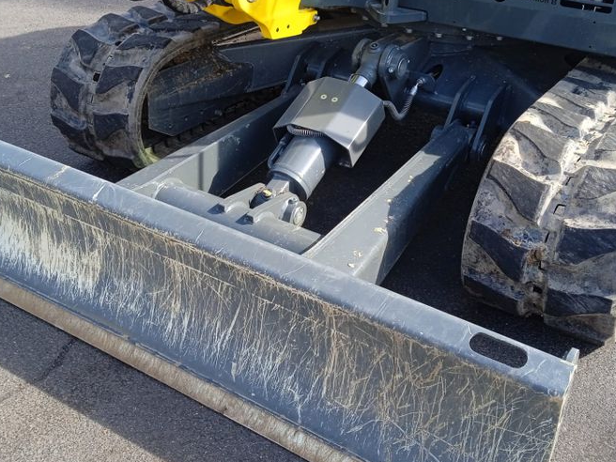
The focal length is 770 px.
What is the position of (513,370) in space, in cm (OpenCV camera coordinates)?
(55, 38, 212)

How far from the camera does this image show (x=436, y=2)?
372 cm

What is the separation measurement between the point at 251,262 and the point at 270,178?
110 cm

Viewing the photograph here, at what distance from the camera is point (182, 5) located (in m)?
3.13

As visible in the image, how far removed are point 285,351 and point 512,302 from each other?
0.97m

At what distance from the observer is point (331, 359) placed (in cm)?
257

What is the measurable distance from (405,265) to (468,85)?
1.01m

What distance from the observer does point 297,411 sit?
2.68 m

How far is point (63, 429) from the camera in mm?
2821

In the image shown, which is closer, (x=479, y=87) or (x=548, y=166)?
(x=548, y=166)

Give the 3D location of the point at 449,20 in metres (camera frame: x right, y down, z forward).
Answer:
(0.69, -1.03, 3.75)

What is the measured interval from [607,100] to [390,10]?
1103 millimetres

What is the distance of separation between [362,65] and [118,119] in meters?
1.26

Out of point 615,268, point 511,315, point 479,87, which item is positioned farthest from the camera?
point 479,87

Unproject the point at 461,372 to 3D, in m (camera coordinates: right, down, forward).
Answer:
(0.45, 0.41, 2.28)

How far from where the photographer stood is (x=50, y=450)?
2.74 m

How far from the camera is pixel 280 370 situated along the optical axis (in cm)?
270

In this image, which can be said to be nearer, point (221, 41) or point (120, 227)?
point (120, 227)

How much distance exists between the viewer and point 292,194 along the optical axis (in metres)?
3.34

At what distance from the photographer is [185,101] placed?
162 inches

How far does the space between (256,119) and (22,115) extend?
2098 mm

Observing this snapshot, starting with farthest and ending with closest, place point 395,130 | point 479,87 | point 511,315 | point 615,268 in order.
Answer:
1. point 395,130
2. point 479,87
3. point 511,315
4. point 615,268

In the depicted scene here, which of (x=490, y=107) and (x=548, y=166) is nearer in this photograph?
(x=548, y=166)
